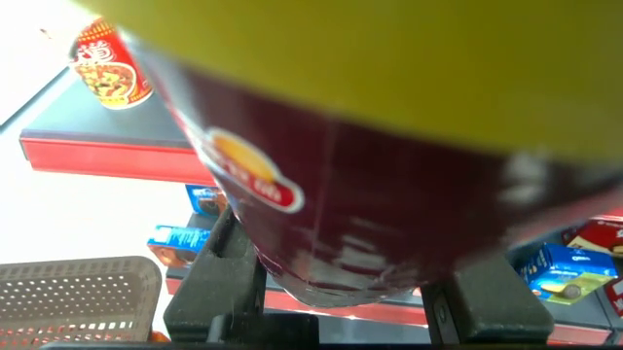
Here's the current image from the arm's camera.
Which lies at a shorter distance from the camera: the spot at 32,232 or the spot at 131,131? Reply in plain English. Should be the spot at 131,131.
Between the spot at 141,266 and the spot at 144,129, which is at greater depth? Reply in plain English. The spot at 144,129 sits farther back.
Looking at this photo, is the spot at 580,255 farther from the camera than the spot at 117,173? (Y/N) Y
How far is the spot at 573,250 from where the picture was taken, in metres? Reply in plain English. Looks like 0.547 meters.
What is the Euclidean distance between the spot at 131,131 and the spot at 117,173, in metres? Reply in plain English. 0.052 meters or so.
